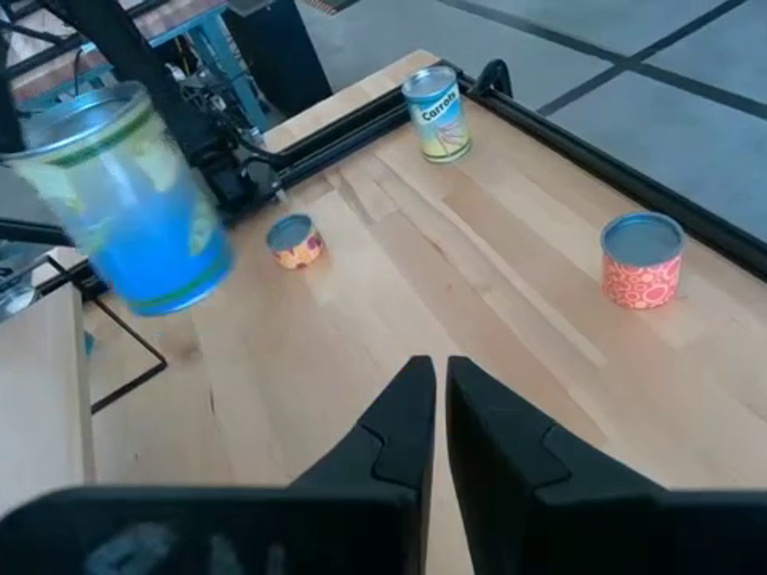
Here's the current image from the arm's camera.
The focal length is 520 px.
Teleop here, how wide is the small can seen at 429,88 so I can set the jaws in cm? Answer: 6.3
How much length does the small can seen at 429,88 have in cm? Answer: 11.6
What's the distance from my viewpoint to the small can seen at 429,88 in cm? Answer: 61.9
